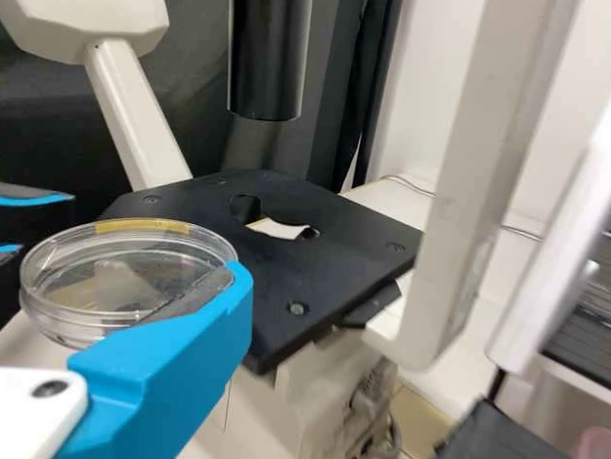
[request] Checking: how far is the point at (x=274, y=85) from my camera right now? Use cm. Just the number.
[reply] 25
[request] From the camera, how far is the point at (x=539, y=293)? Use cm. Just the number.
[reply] 23
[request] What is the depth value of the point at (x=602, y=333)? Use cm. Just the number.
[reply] 28
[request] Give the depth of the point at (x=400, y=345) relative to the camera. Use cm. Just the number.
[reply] 23
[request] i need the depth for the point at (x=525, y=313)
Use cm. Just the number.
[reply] 23
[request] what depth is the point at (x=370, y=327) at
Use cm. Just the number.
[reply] 24
